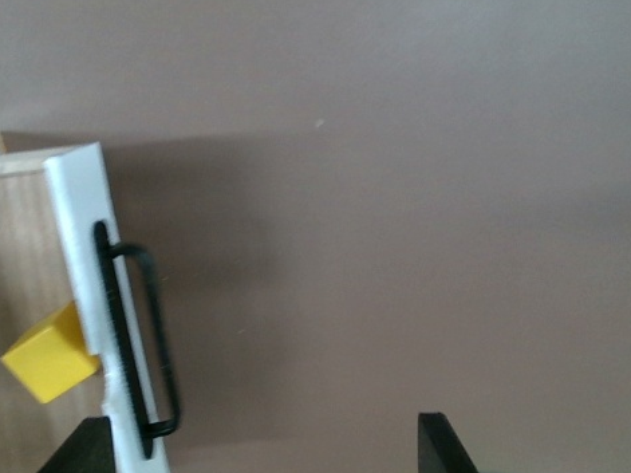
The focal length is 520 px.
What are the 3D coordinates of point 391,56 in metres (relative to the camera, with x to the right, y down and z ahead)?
(0.072, -0.171, 0.493)

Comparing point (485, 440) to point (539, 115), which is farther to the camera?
point (485, 440)

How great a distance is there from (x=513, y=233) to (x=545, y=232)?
1.34 inches

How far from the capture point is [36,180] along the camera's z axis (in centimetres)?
40.1

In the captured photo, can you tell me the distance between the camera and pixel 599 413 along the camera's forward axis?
2.012 feet

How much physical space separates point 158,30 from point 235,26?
0.072 meters

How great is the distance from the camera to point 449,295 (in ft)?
1.855

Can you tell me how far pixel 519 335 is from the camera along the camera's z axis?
0.581 metres

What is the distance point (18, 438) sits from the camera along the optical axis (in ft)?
1.522

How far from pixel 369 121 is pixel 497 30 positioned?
145 mm

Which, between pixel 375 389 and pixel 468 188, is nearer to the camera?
pixel 468 188

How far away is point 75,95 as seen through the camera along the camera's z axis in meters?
0.494

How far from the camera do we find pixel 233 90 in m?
0.498

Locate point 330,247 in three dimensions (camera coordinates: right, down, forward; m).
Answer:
(0.015, 0.011, 0.546)

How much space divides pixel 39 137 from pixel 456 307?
0.466 m

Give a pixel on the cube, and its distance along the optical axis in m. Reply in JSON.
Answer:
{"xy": [51, 354], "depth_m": 0.386}

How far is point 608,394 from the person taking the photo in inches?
23.88

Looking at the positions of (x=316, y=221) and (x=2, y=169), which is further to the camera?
(x=316, y=221)
